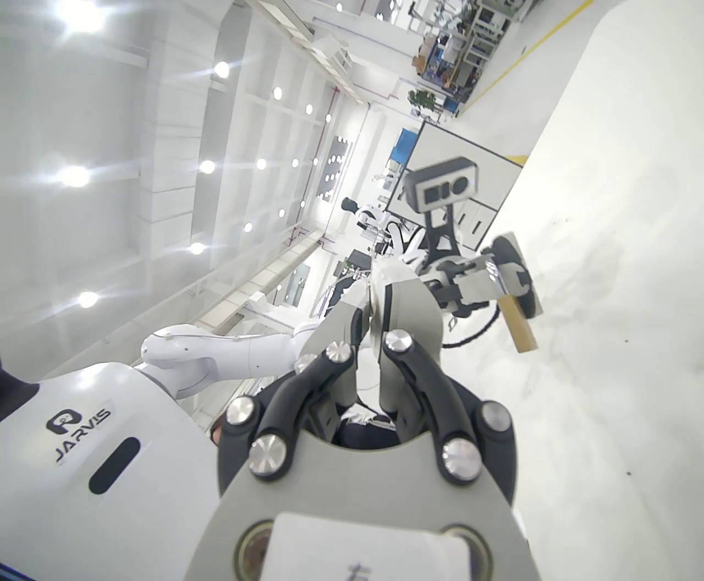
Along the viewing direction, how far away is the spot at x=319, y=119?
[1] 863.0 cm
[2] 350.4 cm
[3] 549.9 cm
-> [3]
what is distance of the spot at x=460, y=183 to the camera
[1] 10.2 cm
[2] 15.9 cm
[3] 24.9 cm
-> [3]
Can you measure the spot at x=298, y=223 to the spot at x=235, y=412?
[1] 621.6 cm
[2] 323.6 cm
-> [1]
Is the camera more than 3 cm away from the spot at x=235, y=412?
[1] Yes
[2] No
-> [1]
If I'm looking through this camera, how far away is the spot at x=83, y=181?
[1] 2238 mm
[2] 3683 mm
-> [1]
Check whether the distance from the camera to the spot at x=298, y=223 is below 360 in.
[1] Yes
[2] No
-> [1]
